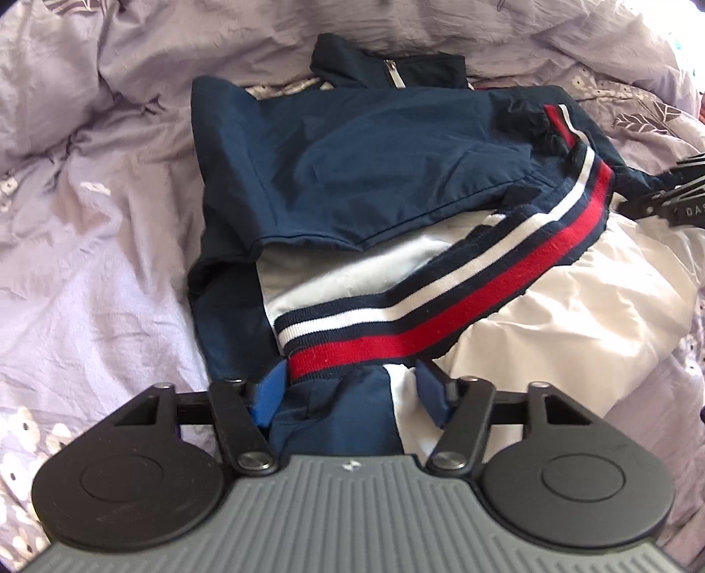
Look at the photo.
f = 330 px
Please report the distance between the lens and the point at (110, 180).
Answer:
24.4 centimeters.
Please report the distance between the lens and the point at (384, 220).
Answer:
20.6 centimeters.
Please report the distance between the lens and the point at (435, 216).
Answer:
20.8 centimeters.
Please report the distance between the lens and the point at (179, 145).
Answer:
27.5 centimeters.
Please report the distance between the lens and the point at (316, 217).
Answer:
20.4 centimeters.
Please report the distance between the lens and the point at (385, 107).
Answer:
25.0 centimeters.
